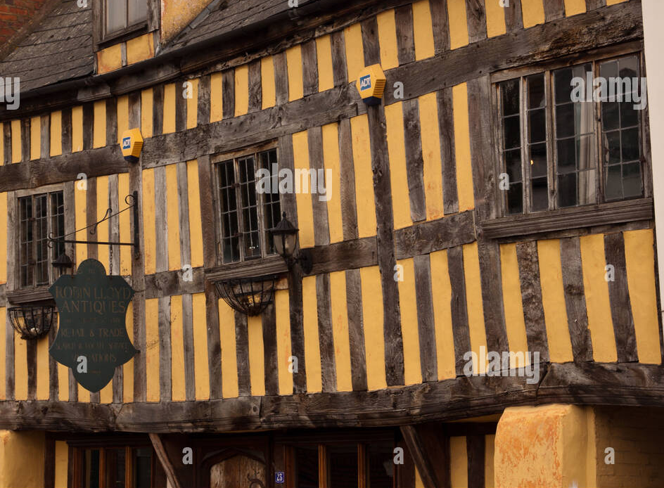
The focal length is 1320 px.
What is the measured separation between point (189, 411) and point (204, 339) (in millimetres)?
687

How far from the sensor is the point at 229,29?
11.9 metres

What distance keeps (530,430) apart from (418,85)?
2866 mm

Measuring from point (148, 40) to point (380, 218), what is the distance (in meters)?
3.61

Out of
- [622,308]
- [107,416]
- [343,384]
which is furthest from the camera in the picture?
[107,416]

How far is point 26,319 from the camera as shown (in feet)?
44.5

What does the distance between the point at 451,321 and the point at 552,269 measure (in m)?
1.08

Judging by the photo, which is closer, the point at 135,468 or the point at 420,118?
the point at 420,118

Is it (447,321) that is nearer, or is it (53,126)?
(447,321)

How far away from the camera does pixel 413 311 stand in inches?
406

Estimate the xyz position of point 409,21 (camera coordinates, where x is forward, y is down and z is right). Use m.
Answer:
(10.45, -1.77, 0.61)

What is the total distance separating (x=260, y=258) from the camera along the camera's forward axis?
11.5m

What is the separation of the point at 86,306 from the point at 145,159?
62.1 inches

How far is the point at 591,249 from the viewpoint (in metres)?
8.99

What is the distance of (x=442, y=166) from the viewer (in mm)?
10096

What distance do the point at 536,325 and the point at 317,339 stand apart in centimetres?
236

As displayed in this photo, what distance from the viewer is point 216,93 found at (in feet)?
39.9

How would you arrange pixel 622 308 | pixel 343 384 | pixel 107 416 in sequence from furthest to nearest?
pixel 107 416, pixel 343 384, pixel 622 308

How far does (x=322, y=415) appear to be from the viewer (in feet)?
36.1

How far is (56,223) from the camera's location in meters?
13.8

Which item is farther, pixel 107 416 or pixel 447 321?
pixel 107 416

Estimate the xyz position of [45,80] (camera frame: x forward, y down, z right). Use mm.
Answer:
(13930, -1743, -3056)

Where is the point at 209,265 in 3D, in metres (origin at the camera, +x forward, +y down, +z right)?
(12.03, 0.20, -1.12)
